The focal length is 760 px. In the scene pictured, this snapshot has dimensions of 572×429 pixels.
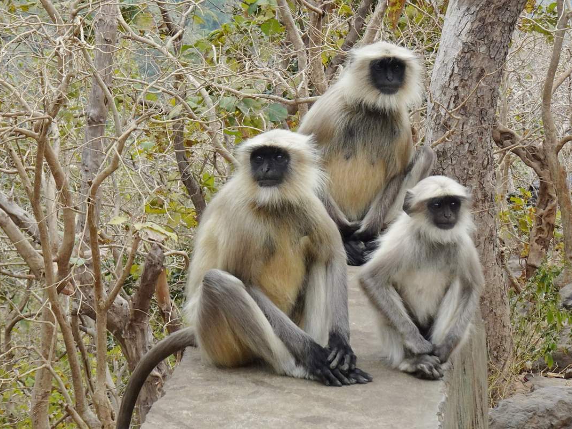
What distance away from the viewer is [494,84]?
18.1ft

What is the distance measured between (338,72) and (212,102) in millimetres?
1860

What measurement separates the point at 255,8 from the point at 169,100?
3.39 feet

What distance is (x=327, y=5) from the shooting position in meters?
7.51

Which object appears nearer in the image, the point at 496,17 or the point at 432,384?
the point at 432,384

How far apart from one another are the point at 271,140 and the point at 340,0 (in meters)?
4.91

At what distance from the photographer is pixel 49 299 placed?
420cm

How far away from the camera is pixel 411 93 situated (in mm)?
4866

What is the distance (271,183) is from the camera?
3.33 meters

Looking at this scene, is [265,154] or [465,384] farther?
[465,384]

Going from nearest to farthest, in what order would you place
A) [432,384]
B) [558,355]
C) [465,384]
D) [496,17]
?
1. [432,384]
2. [465,384]
3. [496,17]
4. [558,355]

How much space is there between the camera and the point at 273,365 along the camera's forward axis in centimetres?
337

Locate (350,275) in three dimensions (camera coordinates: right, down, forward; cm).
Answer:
(41, 38, 473)

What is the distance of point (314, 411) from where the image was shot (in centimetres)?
297

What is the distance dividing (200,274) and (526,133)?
570cm

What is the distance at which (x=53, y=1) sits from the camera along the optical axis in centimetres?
675

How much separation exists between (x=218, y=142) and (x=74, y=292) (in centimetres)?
166

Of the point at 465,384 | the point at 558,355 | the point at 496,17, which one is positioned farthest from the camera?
the point at 558,355

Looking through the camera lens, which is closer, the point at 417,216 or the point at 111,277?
the point at 417,216

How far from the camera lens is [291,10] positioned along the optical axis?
7793mm

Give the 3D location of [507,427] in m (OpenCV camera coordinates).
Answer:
(1.43, 1.37, 4.85)

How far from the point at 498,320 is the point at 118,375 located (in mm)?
3329

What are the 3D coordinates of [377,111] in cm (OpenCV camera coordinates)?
(60, -67, 493)
